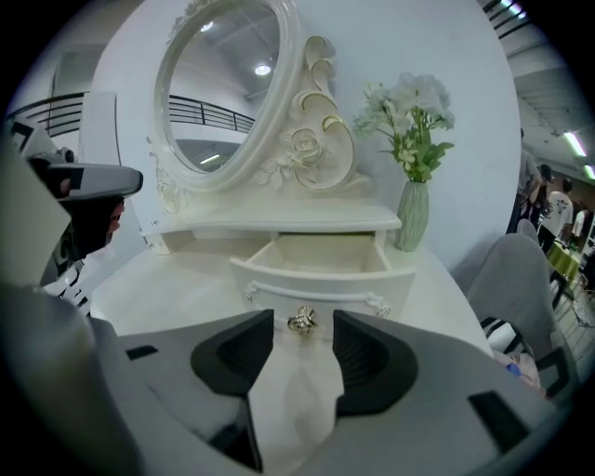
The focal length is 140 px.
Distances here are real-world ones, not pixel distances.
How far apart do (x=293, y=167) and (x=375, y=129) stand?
6.19 inches

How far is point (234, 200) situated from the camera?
0.333 m

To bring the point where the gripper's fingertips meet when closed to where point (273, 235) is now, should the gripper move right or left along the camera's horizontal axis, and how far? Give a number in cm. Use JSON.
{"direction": "left", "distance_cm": 3.2}

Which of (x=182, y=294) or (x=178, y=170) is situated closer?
(x=182, y=294)

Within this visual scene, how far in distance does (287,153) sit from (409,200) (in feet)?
0.766

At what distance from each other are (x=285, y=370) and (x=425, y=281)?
0.221 meters

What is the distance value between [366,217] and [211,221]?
0.255 metres

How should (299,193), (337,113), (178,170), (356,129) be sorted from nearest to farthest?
1. (356,129)
2. (337,113)
3. (299,193)
4. (178,170)

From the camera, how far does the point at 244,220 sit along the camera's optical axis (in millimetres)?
205

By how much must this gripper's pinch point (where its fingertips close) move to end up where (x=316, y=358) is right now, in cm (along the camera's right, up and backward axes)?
(2.4, -6.2, -0.5)

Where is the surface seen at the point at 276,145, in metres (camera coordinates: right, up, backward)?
(-0.045, 0.185, -0.246)

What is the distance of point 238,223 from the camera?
20.5 cm

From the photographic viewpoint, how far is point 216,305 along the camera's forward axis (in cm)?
18.1

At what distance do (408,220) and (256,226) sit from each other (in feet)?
0.807

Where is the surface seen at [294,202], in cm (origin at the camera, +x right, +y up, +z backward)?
(-1.0, 7.6, -28.2)

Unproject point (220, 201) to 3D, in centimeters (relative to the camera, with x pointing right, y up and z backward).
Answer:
(-21.2, 10.3, -34.5)

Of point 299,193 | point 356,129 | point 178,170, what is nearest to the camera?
point 356,129

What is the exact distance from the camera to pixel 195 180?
32.8 cm

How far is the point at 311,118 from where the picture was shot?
0.207 metres

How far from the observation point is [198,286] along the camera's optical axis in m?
0.219

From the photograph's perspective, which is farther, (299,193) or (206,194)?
(206,194)

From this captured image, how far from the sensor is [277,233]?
8.34 inches

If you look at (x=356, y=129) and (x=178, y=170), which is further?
(x=178, y=170)

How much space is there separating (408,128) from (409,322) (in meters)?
0.233

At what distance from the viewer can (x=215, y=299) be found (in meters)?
0.190

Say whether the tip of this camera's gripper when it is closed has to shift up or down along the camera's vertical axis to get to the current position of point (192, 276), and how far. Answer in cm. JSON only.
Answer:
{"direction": "down", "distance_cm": 2.5}

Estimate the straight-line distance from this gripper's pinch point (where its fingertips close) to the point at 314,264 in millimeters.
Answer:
122
